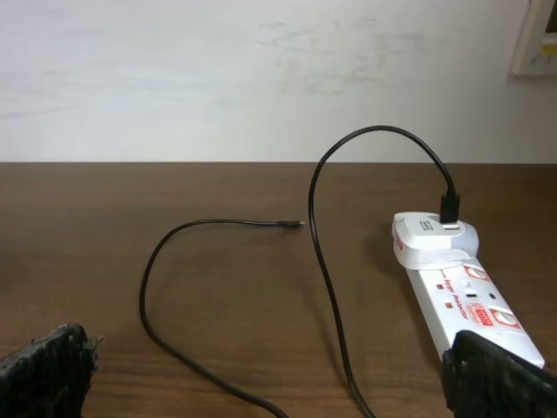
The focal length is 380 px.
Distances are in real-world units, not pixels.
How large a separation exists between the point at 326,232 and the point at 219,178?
0.21 m

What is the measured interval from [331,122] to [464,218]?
0.802 feet

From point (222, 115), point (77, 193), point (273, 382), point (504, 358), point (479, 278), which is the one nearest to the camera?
point (504, 358)

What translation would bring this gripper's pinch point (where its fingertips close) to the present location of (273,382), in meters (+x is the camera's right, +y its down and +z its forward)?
(-0.002, 0.094, 0.183)

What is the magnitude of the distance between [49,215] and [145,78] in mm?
243

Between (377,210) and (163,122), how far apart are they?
1.185 feet

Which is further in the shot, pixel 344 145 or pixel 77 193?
pixel 344 145

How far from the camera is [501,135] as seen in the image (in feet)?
1.97

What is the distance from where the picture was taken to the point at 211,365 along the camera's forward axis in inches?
11.42

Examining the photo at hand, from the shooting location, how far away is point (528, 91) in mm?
565

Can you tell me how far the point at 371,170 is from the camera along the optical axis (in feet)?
1.98

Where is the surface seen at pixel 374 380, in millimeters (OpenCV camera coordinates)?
(71, 127, 281)

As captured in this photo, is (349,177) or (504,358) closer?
(504,358)

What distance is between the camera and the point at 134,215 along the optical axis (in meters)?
0.49

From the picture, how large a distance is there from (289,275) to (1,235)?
353mm

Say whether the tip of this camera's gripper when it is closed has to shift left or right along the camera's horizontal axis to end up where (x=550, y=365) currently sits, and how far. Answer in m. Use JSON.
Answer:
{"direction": "right", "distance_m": 0.209}

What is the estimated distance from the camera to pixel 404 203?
0.51 meters

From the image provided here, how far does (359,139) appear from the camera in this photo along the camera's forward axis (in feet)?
2.01

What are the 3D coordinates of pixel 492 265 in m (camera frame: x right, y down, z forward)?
(0.223, 0.059, 0.394)

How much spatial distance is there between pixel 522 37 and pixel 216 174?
1.570 feet

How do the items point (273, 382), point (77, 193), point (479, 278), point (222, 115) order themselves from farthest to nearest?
point (222, 115), point (77, 193), point (479, 278), point (273, 382)

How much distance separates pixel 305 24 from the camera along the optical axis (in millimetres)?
528

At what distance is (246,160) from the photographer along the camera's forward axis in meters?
0.63

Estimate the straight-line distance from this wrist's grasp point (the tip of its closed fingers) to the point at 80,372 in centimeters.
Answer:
4.6

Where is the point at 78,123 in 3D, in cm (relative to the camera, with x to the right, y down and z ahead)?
(-32.6, -13.9, 60.4)

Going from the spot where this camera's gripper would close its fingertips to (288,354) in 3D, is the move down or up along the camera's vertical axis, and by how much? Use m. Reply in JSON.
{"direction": "down", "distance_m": 0.081}

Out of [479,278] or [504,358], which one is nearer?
[504,358]
